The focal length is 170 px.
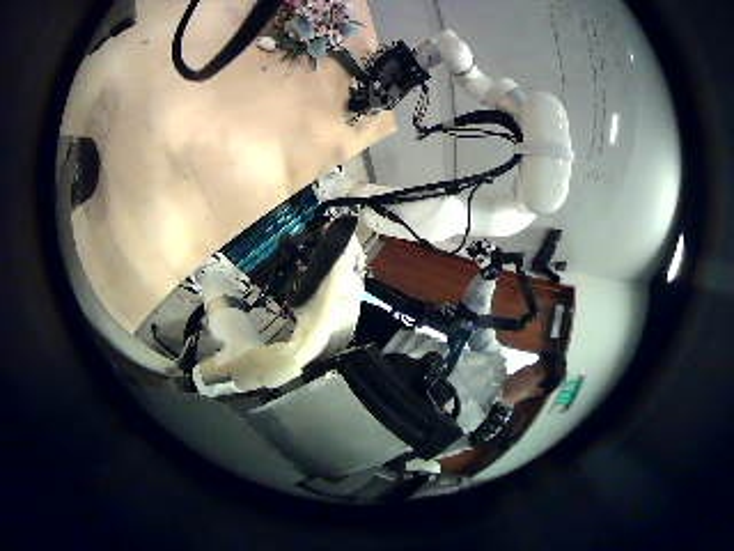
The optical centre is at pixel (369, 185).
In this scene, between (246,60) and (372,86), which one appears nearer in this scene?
(246,60)

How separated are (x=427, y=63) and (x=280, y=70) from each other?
1.285 ft

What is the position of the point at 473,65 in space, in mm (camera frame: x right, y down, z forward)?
(253, -296, 325)

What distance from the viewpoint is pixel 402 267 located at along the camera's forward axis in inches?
61.41

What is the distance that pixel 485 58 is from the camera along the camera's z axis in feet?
2.156

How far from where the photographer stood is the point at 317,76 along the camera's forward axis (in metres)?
0.429

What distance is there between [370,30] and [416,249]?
1.755 m

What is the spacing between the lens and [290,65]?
36.2cm

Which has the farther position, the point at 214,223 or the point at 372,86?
the point at 372,86

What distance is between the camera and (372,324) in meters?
0.649

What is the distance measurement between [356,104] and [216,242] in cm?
51.9

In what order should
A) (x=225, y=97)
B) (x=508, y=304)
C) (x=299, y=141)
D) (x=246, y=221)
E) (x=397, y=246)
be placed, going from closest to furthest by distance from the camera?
(x=225, y=97)
(x=246, y=221)
(x=299, y=141)
(x=508, y=304)
(x=397, y=246)

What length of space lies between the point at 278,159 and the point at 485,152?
43.46 inches

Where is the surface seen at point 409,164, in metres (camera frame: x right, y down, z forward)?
(0.324, -0.185, 1.386)

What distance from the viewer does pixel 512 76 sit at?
62.2 cm

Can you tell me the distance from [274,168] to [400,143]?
1.091 m

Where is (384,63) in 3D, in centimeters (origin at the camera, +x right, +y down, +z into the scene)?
(4.2, -35.5, 43.2)

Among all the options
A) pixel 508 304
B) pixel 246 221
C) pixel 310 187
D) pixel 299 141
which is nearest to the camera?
pixel 246 221

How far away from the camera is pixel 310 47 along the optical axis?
0.323m

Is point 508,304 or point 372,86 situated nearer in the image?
point 372,86

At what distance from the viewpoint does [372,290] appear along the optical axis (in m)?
0.774

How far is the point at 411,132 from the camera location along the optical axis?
121.2 cm

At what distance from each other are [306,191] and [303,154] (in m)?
0.124
